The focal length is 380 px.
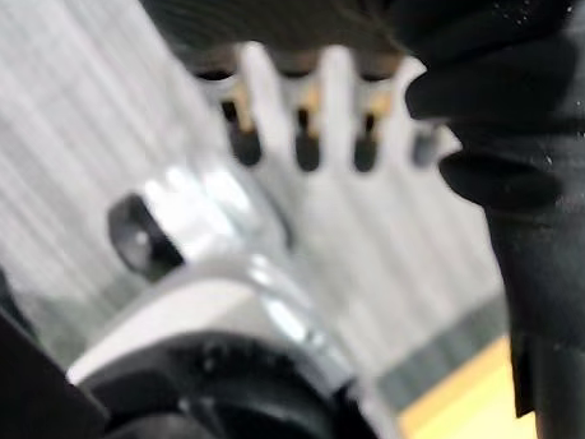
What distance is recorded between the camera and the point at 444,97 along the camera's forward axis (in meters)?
0.064

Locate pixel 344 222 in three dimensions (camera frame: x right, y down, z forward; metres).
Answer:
(0.086, 0.006, 0.622)

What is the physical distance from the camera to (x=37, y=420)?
0.069 metres

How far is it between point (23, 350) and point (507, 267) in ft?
0.290

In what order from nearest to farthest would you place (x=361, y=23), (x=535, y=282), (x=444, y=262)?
(x=535, y=282), (x=361, y=23), (x=444, y=262)

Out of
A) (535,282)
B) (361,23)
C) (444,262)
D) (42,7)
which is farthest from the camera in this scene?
(444,262)

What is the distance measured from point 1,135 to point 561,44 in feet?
2.105

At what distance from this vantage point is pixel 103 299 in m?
0.574

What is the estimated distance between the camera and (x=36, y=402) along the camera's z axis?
0.229ft

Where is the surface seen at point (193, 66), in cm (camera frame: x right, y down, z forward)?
(-3.0, -4.6, 12.4)

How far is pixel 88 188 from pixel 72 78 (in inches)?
5.65

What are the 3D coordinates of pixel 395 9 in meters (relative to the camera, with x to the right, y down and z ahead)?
(0.018, -0.035, 0.066)

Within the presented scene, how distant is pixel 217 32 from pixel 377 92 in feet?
0.247

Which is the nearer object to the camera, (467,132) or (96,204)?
(467,132)

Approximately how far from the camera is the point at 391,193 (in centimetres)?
63.2

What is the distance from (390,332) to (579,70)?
2.160 feet

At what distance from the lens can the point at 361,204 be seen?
0.624 meters

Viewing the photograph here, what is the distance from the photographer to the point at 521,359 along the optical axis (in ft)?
0.241

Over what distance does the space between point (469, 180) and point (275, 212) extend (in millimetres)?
539

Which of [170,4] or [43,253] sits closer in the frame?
[170,4]

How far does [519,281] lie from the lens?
0.216ft

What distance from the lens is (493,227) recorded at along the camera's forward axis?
6.8 cm

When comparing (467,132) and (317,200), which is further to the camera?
(317,200)
